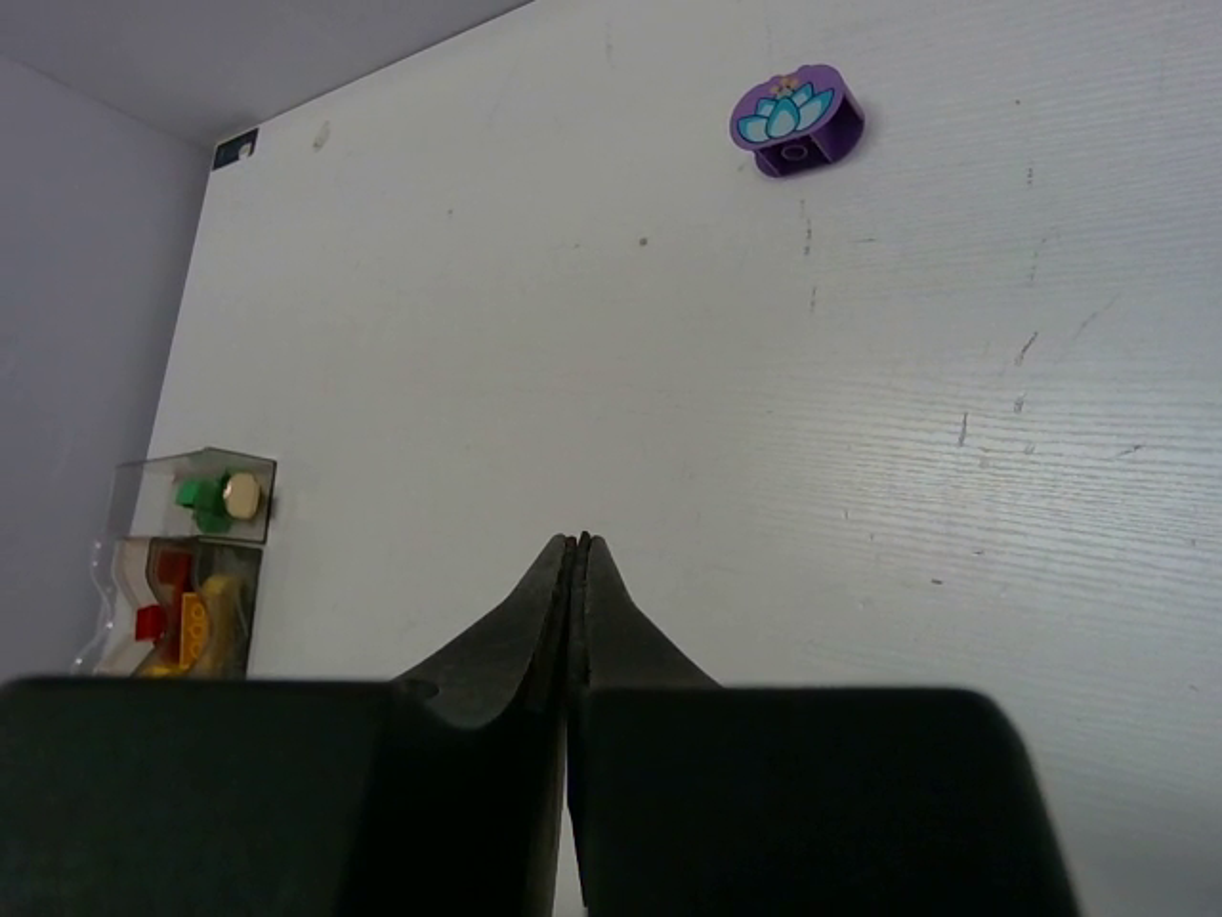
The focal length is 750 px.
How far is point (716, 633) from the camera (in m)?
0.390
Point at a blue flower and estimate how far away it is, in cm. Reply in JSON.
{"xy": [783, 115], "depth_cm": 38.4}
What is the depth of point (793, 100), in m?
0.383
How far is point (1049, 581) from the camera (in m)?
0.303
